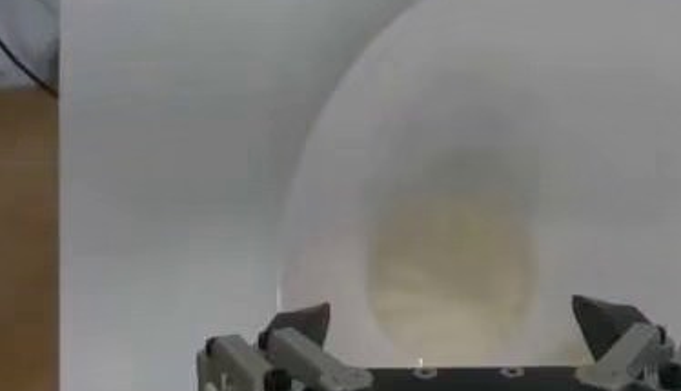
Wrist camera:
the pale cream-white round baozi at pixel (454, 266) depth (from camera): 29.3 centimeters.
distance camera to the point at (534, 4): 26.7 centimeters.
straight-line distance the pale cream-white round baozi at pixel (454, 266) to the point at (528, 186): 5.4 centimeters.
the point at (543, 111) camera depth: 28.4 centimeters.
